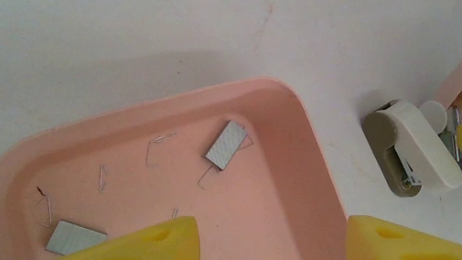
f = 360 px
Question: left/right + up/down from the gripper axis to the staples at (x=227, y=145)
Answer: Left by 0.9 inches, down by 1.3 inches.

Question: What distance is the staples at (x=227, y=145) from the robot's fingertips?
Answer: Approx. 4.0 inches.

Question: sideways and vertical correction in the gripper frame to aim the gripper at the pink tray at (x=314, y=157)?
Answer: Right by 0.8 inches, down by 1.2 inches.

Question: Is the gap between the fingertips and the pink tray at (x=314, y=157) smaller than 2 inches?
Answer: No.

